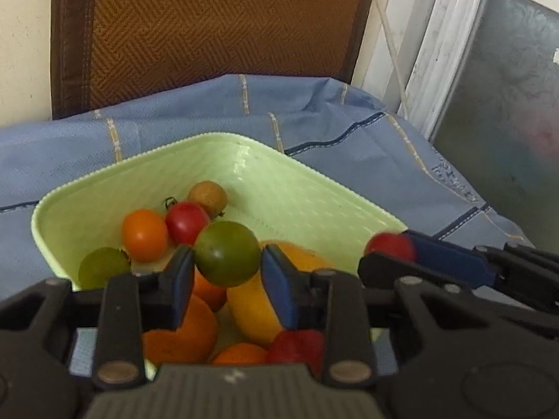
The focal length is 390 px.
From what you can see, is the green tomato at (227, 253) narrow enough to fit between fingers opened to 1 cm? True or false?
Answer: false
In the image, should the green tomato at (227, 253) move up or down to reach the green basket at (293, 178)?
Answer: up
